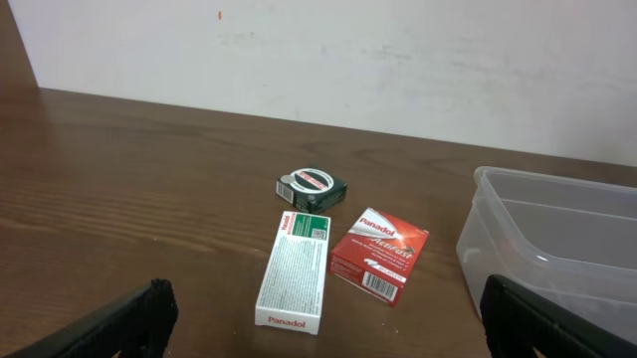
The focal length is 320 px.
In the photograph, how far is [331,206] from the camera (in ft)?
1.308

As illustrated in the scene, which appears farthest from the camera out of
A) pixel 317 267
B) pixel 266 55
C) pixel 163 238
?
pixel 266 55

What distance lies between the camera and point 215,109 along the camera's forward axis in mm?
604

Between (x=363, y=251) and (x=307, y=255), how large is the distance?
0.173ft

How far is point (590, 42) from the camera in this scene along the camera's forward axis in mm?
509

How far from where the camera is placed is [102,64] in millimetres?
570

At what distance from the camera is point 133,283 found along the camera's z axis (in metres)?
0.274

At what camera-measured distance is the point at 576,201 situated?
332 mm

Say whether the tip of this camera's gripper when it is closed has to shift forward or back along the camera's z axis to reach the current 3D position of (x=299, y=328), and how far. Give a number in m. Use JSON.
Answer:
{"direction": "forward", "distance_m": 0.155}

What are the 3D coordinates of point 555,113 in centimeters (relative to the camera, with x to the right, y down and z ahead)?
(42.0, -11.9, 57.3)

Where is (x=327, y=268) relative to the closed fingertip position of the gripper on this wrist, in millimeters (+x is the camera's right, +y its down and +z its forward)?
(7, 52, 217)

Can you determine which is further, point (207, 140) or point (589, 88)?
point (589, 88)

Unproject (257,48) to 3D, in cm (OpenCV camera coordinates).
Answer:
(-10.8, -22.2, 54.1)

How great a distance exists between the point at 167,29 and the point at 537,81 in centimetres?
62.9

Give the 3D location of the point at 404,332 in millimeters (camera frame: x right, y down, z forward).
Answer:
(69, 127, 267)

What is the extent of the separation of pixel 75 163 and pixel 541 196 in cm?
55.2

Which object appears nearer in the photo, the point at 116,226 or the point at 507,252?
the point at 507,252

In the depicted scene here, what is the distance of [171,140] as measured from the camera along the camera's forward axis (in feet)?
1.617

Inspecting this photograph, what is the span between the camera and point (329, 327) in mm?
262

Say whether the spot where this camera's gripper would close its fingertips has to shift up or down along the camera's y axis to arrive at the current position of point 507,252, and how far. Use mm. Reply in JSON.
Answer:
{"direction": "down", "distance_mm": 21}

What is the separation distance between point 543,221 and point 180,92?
0.591m

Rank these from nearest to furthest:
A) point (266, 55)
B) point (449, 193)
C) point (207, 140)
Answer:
point (449, 193)
point (207, 140)
point (266, 55)

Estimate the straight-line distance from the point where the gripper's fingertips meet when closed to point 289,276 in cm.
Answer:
18.4

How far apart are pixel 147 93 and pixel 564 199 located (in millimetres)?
657

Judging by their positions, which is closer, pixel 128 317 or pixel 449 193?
pixel 128 317

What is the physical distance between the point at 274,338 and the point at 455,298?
172 mm

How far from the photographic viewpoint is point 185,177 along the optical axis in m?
0.416
